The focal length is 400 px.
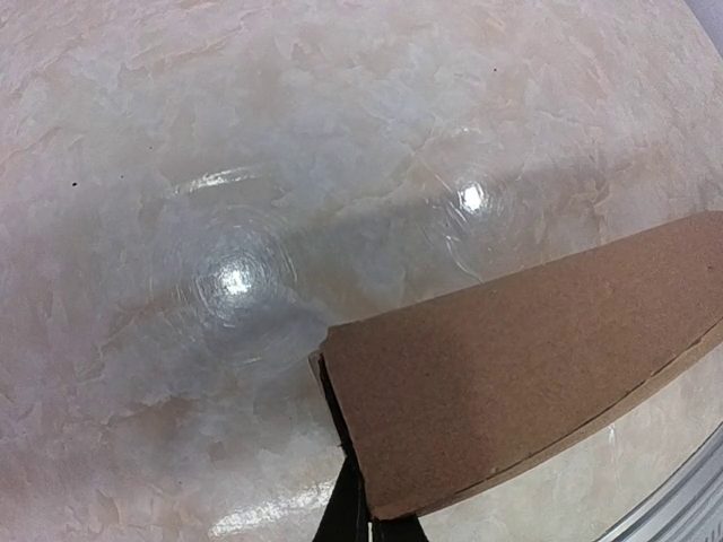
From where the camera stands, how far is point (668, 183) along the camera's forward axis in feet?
0.796

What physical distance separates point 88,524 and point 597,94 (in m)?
0.433

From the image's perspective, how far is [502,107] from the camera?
8.86 inches

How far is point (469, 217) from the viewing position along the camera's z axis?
0.209 meters

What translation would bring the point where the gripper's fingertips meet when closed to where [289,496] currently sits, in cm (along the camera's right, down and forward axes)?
(-3.7, 5.9, 7.8)

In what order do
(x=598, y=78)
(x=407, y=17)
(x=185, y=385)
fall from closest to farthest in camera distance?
(x=185, y=385)
(x=407, y=17)
(x=598, y=78)

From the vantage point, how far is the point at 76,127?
18.3 centimetres

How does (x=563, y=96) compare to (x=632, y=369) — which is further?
(x=563, y=96)

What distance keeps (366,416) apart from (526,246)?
0.545 feet

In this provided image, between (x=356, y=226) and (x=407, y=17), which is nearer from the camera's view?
(x=356, y=226)

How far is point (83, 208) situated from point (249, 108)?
10.7 centimetres

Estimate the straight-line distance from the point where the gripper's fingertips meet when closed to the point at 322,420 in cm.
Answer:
9.1

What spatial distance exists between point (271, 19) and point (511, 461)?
0.844ft

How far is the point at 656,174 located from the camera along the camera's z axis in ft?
0.792

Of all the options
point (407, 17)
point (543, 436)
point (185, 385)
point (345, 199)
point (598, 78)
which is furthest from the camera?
point (598, 78)

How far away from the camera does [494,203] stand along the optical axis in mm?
213

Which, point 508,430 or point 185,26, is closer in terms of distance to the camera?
point 508,430

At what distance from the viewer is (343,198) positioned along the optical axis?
0.200 meters

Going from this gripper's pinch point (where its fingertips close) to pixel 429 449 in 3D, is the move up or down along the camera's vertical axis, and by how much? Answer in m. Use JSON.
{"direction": "up", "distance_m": 0.017}

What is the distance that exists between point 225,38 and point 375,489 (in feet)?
0.801

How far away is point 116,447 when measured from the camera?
16.2 centimetres

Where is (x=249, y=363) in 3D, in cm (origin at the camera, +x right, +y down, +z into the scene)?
(-5.3, 4.3, 18.0)

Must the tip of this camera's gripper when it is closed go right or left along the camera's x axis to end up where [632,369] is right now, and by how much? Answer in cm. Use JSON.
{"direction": "right", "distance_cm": 6.0}

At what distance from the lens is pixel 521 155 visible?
22.1 centimetres

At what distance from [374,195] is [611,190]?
0.165m

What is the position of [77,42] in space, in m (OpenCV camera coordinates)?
(-0.194, -0.156, 0.190)

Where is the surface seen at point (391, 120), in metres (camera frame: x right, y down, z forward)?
(0.016, -0.084, 0.211)
